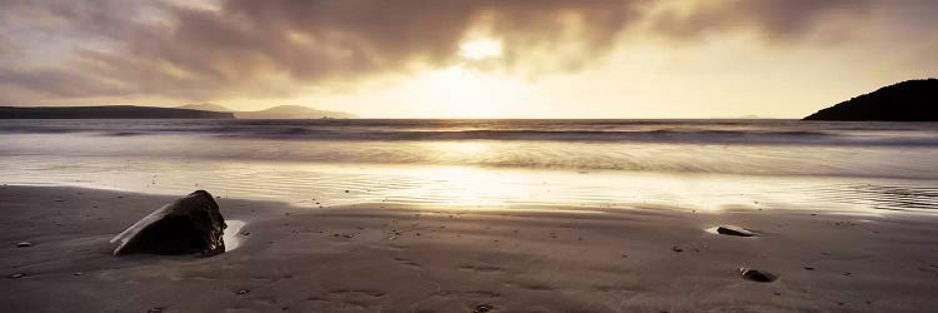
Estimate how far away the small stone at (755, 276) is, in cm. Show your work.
Edges: (739, 271), (777, 279)
True size: about 32.7 cm
Size in the image = sqrt((777 - 739)^2 + (279 - 271)^2) = 39 px
Focal length: about 480 px
Depth = focal length * true size / size in the image = 480 * 32.7 / 39 = 402.5 cm
